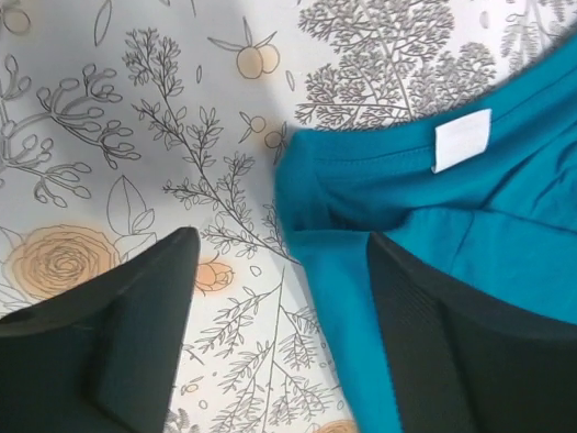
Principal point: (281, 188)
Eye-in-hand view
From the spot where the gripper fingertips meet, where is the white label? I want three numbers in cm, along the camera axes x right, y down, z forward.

[7.7, -3.9, 3.1]

